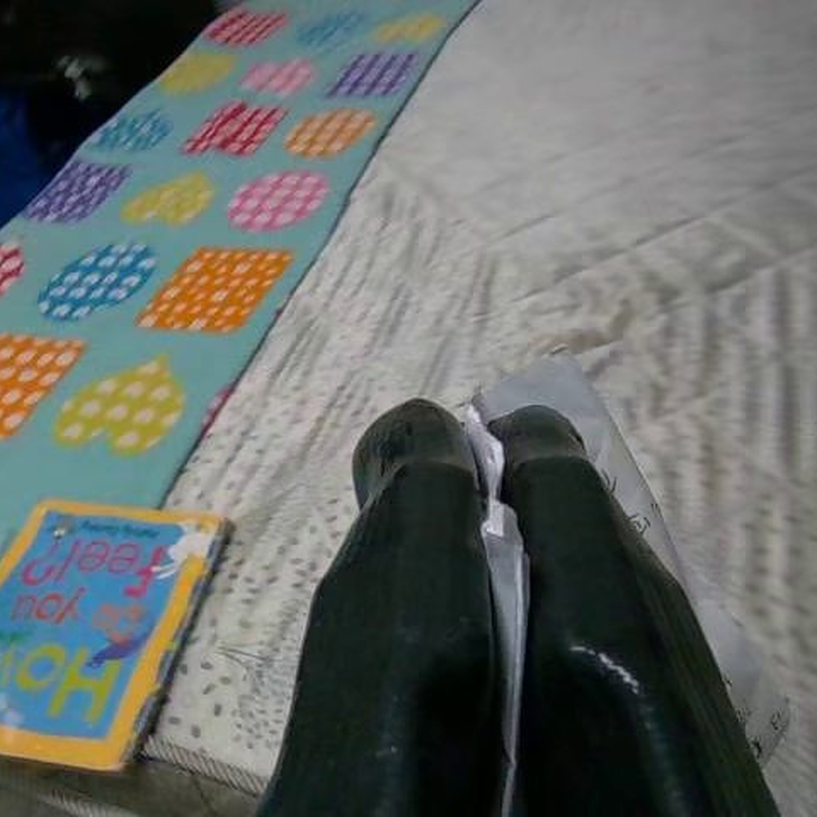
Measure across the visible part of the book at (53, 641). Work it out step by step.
True size ~ 18.2 cm
Edges: (6, 754), (110, 508)
Size in pixels = sqrt((110 - 6)**2 + (754 - 508)**2) = 267 px
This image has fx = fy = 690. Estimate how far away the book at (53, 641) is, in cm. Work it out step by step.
Depth = focal length * true size / size in pixels = 690 * 18.2 / 267 = 47.0 cm
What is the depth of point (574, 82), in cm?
93.5
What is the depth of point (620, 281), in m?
0.649
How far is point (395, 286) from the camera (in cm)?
69.9
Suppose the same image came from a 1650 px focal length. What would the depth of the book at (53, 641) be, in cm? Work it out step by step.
Depth = focal length * true size / size in pixels = 1650 * 18.2 / 267 = 112.5 cm
